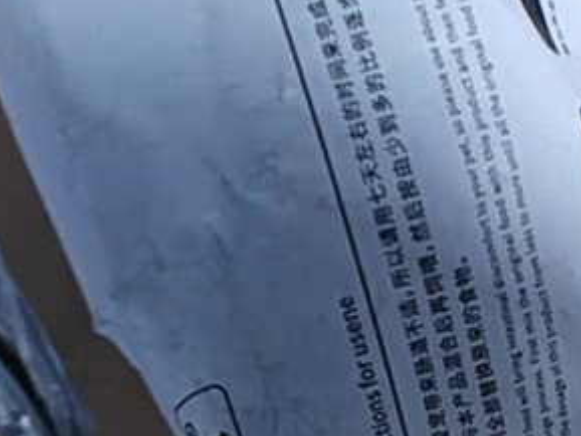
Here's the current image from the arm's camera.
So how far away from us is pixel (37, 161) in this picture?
Measured from the camera, pixel (37, 161) is 6.4 in away.
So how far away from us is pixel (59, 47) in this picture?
Measured from the camera, pixel (59, 47) is 6.7 in away.
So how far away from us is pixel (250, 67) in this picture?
Measured from the camera, pixel (250, 67) is 6.9 in away.
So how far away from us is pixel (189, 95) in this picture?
Measured from the camera, pixel (189, 95) is 6.9 in away.
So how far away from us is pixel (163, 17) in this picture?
Measured from the camera, pixel (163, 17) is 7.0 in away.
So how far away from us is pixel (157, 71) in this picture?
Measured from the camera, pixel (157, 71) is 6.9 in away.
